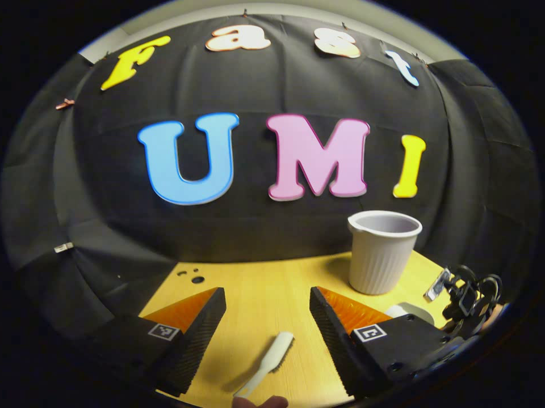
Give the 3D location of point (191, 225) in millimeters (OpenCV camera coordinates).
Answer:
(-276, 83, 568)

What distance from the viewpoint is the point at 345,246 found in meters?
0.670

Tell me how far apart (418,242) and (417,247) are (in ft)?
0.117

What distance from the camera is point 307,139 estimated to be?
0.513m

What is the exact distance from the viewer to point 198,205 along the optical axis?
0.545 m

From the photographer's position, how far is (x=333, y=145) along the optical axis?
0.529 m

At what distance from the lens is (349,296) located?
0.460m

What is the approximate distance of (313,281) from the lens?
561 millimetres

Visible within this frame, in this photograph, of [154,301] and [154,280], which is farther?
[154,280]

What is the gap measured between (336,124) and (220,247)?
0.619 metres

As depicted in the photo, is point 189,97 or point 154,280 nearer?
point 189,97

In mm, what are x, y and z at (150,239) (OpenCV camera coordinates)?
(-452, 150, 555)

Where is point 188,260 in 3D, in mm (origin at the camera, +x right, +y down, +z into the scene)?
(-324, 248, 620)

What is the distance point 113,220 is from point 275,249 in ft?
2.128

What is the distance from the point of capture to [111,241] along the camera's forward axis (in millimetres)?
481

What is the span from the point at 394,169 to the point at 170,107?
0.830m

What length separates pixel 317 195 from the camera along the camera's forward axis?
58.4cm

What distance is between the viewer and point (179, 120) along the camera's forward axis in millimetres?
443

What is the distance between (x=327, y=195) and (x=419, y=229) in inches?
12.93

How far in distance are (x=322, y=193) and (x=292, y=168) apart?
0.143m

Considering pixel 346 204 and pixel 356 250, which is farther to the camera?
pixel 346 204
